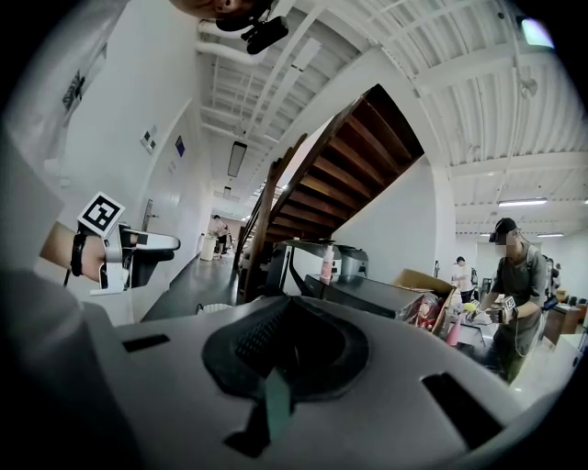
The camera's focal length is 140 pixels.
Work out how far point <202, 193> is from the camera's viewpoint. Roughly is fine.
291 cm
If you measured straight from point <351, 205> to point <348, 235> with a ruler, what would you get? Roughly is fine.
52 cm
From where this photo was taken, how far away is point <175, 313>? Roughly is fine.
111 cm
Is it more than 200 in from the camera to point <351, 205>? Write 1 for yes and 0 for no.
0
